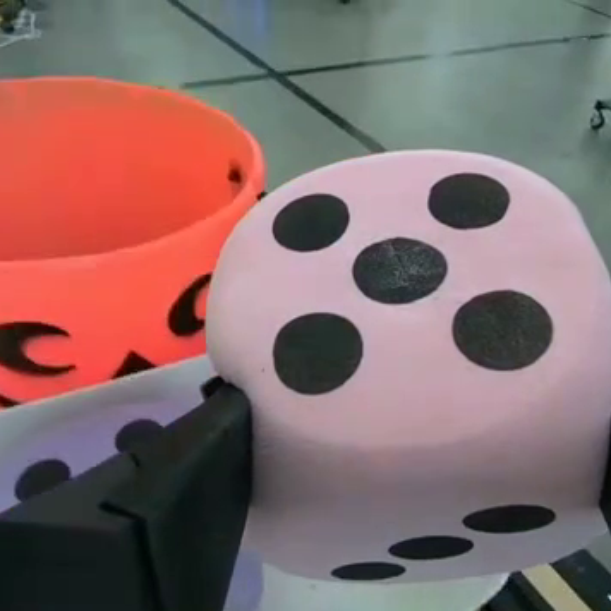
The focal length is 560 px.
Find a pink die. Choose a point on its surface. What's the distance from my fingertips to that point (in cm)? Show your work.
Where the fingertips would meet: at (426, 406), depth ~ 10.9 cm
Pink die: at (412, 350), depth ~ 9.4 cm
Ahead = object depth - fingertip depth = 9.4 - 10.9 = -1.5 cm
Right of the fingertips ~ -0.4 cm
Down from the fingertips ~ -1.2 cm
Straight-line distance = sqrt(ahead**2 + right**2 + down**2) = sqrt((-1.5)**2 + (-0.4)**2 + (-1.2)**2) = 2.0 cm
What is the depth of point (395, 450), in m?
0.089
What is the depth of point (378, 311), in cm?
9.8
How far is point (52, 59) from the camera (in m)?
2.595
